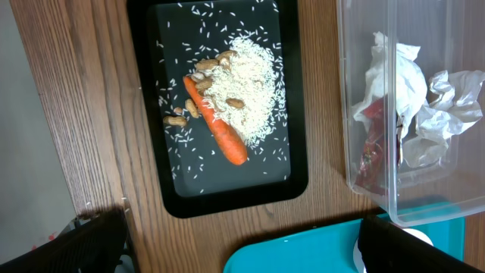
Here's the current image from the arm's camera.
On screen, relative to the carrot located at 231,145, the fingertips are lower.
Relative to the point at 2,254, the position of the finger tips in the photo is higher.
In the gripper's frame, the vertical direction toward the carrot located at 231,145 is down.
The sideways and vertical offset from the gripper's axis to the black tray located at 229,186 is 2 centimetres to the left and 14 centimetres down.
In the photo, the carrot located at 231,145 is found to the left of the gripper.
